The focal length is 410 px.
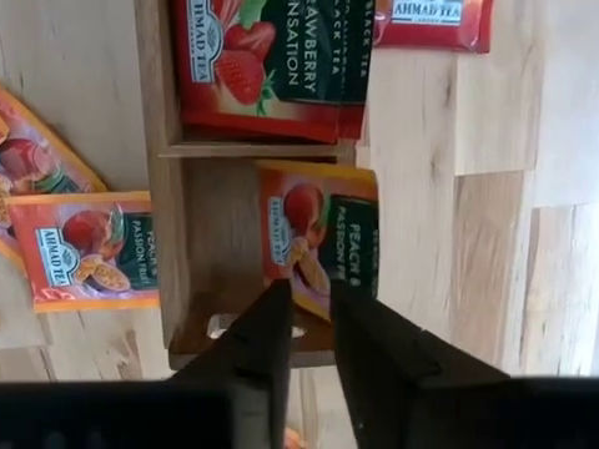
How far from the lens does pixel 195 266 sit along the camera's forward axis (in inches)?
7.85

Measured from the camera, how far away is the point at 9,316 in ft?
0.675

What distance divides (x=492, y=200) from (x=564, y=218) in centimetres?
4.4

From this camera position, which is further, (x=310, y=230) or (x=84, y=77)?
(x=84, y=77)

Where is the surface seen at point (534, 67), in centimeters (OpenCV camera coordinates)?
(11.5, -7.7, 20.4)

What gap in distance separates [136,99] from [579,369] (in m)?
0.296

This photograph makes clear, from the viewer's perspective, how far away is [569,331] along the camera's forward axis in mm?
245

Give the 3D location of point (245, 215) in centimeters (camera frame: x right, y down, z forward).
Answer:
(-2.7, -0.5, 19.6)

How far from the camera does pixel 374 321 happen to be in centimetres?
7.9

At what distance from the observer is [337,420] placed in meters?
0.244

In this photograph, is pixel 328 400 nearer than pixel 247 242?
No

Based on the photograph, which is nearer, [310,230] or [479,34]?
[310,230]

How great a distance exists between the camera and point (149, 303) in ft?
0.693

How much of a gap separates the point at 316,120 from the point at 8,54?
148mm

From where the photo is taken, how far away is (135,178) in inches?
7.69

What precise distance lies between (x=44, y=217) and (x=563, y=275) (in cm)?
27.7

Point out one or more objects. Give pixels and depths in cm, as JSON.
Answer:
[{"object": "strawberry sachet", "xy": [268, 69], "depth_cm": 14.0}, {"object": "peach tea sachet", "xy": [321, 235], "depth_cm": 15.6}]

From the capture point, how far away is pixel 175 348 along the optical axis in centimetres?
15.4
